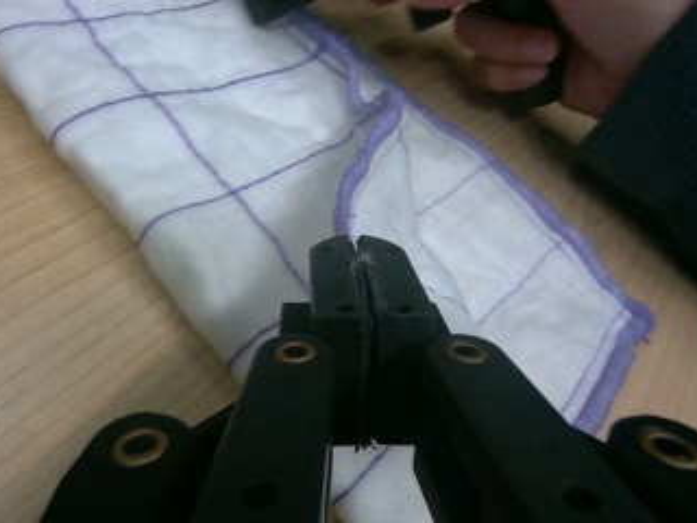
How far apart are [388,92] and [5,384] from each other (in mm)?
178

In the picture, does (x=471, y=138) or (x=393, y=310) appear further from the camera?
(x=471, y=138)

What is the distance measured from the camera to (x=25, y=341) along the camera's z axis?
12.0 cm

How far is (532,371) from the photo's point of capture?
0.170 metres

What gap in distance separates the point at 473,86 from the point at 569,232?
98 mm

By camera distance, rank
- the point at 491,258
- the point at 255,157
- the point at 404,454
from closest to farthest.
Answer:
1. the point at 404,454
2. the point at 255,157
3. the point at 491,258

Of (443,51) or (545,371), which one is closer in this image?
(545,371)

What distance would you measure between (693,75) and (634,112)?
0.022 meters

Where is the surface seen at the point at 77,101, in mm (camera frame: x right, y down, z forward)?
(-91, -54, 151)

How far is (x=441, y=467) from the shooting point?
0.072 m

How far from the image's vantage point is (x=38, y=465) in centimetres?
10.7

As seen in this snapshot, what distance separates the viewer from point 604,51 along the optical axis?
20.0 cm

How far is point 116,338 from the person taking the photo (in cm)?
12.8

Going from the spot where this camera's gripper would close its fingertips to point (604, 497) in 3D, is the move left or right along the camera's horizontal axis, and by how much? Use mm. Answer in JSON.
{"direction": "right", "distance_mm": 26}

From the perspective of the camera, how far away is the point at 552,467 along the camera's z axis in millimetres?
53

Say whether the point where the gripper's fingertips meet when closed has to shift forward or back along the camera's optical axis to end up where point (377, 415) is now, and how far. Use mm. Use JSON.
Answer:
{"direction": "back", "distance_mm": 32}

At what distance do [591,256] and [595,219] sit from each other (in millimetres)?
31

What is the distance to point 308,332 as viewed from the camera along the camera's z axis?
0.085m

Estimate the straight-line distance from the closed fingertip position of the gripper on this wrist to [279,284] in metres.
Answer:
0.032

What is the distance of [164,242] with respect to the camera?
139 mm

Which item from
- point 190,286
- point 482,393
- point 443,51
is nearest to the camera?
point 482,393

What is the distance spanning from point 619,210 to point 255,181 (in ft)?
0.594

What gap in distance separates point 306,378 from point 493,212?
15.8 centimetres

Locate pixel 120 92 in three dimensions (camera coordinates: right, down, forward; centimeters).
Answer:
(-8.0, -5.9, 15.9)

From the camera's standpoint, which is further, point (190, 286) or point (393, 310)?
point (190, 286)

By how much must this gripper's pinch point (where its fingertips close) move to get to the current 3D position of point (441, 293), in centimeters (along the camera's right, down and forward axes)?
(3.1, 0.3, 5.0)

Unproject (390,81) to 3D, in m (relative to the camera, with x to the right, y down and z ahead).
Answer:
(0.020, -0.088, 0.232)
